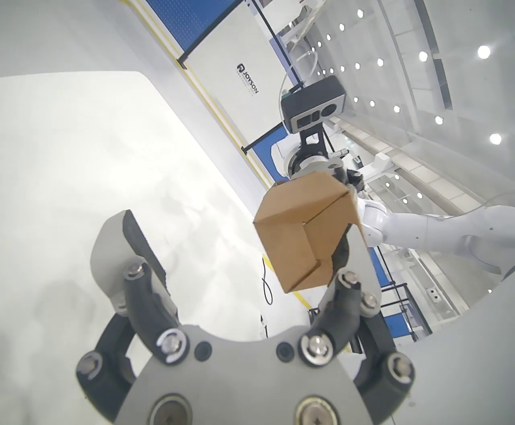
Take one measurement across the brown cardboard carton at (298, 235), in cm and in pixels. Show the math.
True size: about 8.1 cm
Endpoints: (264, 247), (357, 215)
Size in the image = sqrt((357 - 264)^2 + (247 - 215)^2) = 98 px
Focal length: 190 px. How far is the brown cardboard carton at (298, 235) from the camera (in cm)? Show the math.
Distance = focal length * true size / size in the image = 190 * 8.1 / 98 = 15.7 cm
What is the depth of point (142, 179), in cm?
33.0
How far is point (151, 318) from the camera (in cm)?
6.2
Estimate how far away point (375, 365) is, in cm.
6.2
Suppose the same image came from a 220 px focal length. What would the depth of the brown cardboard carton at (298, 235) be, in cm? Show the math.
Distance = focal length * true size / size in the image = 220 * 8.1 / 98 = 18.2 cm
